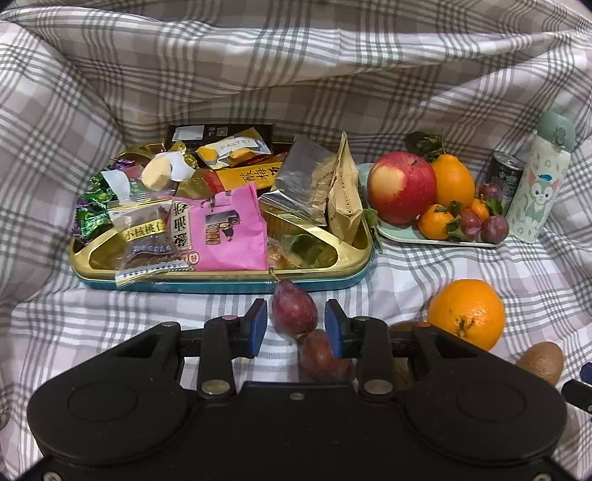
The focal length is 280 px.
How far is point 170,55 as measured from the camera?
20.3cm

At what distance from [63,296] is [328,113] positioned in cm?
36.5

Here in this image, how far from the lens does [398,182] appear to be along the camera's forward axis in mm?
255

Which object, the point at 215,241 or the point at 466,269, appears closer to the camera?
the point at 215,241

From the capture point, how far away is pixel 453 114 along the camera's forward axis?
28.2 cm

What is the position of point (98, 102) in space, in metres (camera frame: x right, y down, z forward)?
(-0.257, -0.178, 0.252)

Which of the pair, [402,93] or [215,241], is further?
[402,93]

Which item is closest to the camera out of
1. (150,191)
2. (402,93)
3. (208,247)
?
(208,247)

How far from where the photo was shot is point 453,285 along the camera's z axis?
0.191 meters

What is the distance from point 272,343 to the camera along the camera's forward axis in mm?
203

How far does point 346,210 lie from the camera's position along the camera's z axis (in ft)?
0.769

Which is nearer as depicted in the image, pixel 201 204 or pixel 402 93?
pixel 201 204

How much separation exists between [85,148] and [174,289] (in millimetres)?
223

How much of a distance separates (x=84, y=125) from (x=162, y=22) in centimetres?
16.1

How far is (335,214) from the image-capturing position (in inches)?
9.29

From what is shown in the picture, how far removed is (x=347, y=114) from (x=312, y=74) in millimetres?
92

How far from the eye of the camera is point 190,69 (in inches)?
8.89

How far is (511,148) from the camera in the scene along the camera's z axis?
0.314 m

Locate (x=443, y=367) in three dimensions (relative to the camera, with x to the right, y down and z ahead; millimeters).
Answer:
(40, 35, 63)

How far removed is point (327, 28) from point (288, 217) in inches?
8.28

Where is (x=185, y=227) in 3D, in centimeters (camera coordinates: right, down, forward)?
(-9.5, -1.1, 22.1)

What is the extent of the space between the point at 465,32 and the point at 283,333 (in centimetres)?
39.8

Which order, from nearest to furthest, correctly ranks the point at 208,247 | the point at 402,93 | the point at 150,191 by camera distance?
1. the point at 208,247
2. the point at 150,191
3. the point at 402,93
